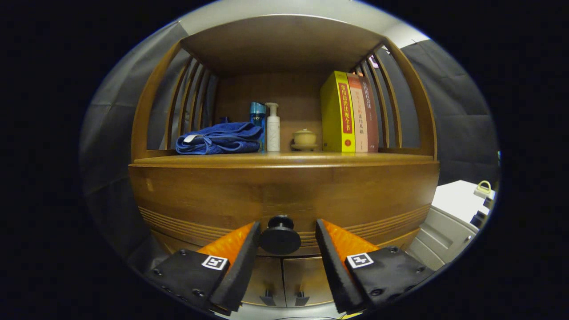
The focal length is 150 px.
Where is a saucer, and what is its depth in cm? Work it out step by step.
Pixel: (303, 147)
Endpoints: (291, 147), (317, 147)
Apparent span = 317 - 291 = 26 px
Physical span ≈ 8.3 cm
Depth = focal length · physical span / apparent span = 150 · 8.3 / 26 = 47.9 cm
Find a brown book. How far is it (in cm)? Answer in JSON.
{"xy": [366, 86], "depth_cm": 33.5}
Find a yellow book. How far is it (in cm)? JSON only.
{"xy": [338, 137], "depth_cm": 37.4}
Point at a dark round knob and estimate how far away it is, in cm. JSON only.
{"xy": [279, 240], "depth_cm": 12.5}
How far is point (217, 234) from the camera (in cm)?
15.9
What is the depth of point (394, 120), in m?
0.272
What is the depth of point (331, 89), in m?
0.381
